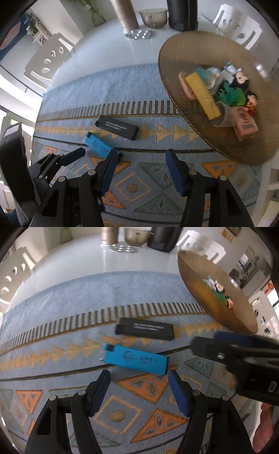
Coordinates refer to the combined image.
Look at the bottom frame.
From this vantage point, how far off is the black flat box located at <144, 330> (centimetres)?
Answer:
13.9cm
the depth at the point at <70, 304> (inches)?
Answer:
5.8in
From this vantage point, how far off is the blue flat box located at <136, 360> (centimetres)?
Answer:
12.3cm
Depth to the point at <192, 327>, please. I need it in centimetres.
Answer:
17.0cm
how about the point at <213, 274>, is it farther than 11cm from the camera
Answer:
Yes
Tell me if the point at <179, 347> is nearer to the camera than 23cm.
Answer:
Yes
